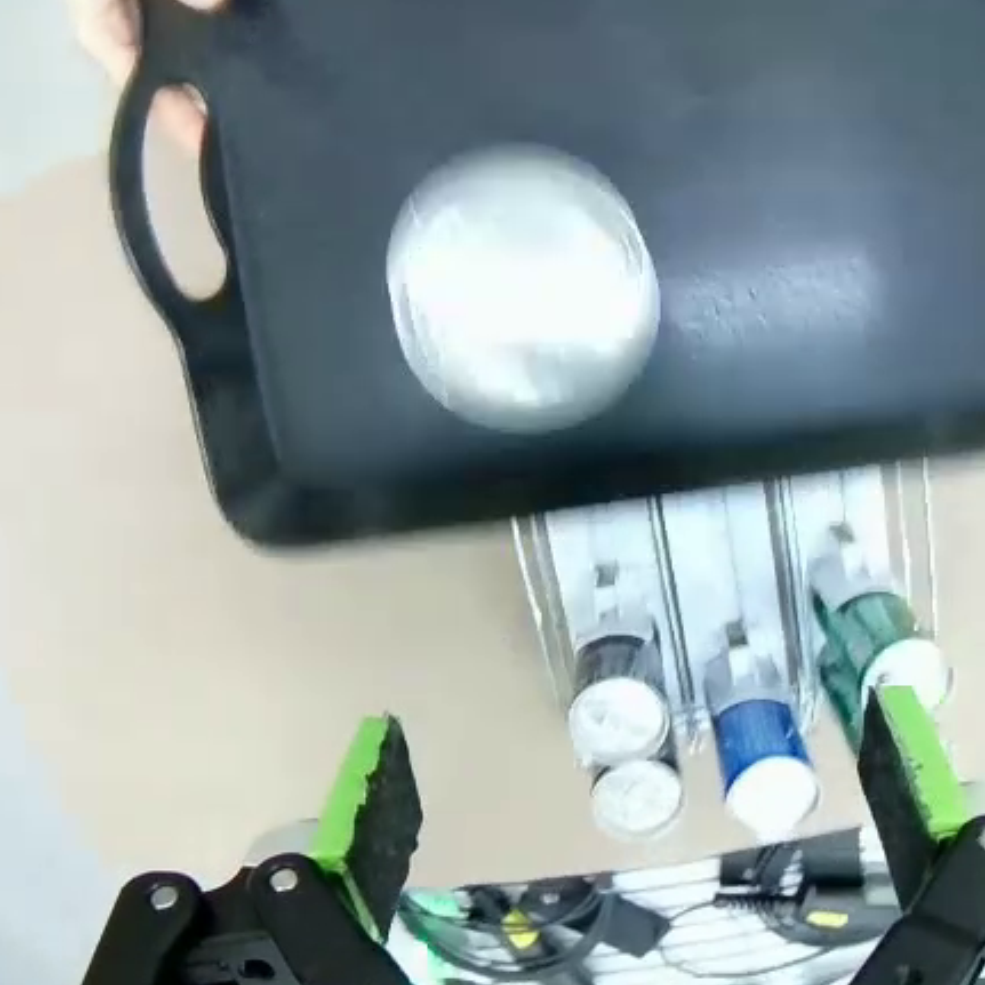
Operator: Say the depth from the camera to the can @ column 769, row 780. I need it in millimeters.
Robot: Depth: 407 mm.
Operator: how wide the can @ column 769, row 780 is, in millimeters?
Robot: 47 mm
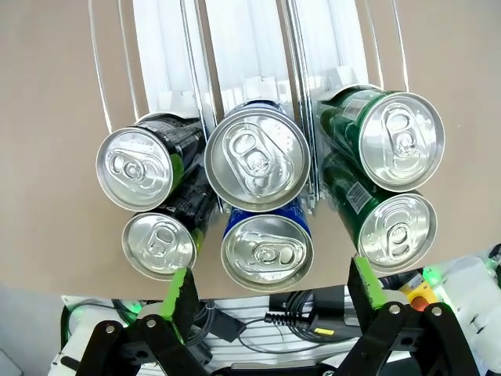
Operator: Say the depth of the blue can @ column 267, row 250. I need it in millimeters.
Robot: Depth: 153 mm.
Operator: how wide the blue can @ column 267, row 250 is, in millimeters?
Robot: 50 mm
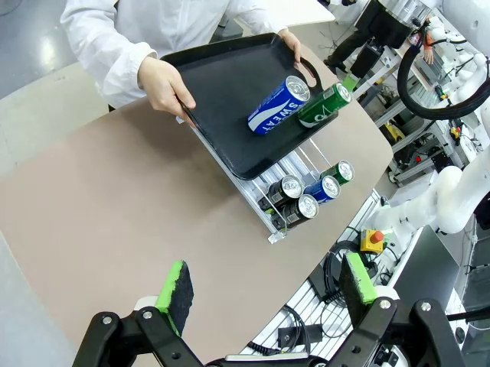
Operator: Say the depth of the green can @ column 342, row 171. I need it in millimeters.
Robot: Depth: 614 mm.
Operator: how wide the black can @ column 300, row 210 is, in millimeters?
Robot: 47 mm
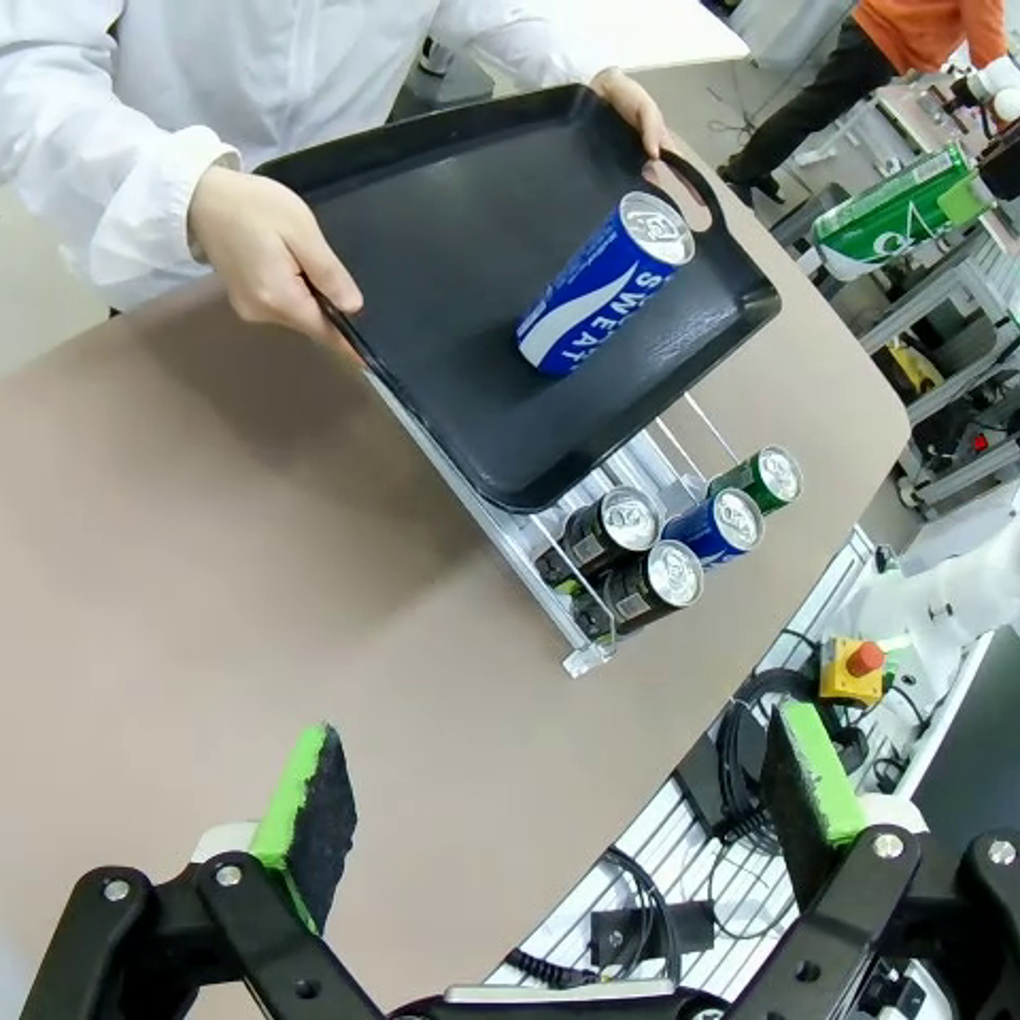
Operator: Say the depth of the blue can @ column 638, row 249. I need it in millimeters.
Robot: Depth: 453 mm.
